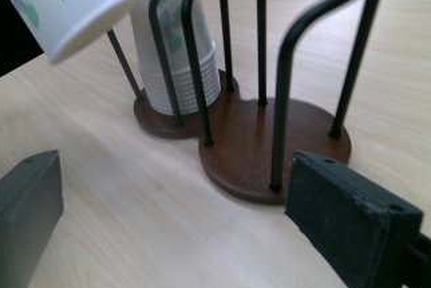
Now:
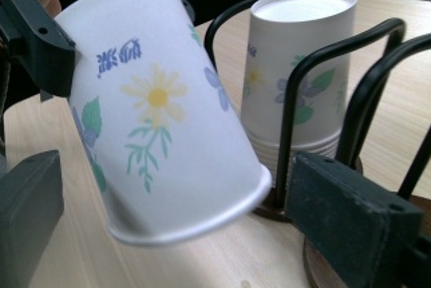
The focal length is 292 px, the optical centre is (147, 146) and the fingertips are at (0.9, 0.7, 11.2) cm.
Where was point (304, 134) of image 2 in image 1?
[180, 61]
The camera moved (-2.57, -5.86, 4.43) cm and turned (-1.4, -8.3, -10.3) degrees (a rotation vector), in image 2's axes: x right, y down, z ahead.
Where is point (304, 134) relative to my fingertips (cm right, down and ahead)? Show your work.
In image 1: (180, 61)
Lens distortion: small
With the camera's turn undone = (180, 61) rotated by (1.4, 8.3, 10.3) degrees = (240, 62)
Shift in y = 62 − 134 = -72 px
Pixels from centre = 62 − 146 = -84 px
Depth = (focal length × move down − pixels from centre × move ahead) ÷ shift = (292 × (-5.86) − (-84) × 4.43) ÷ (-72) = (-1711.12 − (-372.12)) ÷ (-72) = -1339 ÷ (-72) = 18.6 cm
Right of the camera = (x − centre x) × depth ÷ focal length = (304 − 147) × 18.6 ÷ 292 = 10.0 cm
Down from the camera = (y − centre y) × depth ÷ focal length = (134 − 146) × 18.6 ÷ 292 = -0.8 cm
Offset = (right, down, depth) − fingertips = (10.0, -0.8, 18.6) − (0.9, 0.7, 11.2) = (9.1, -1.5, 7.4) cm
Between the fingers? no
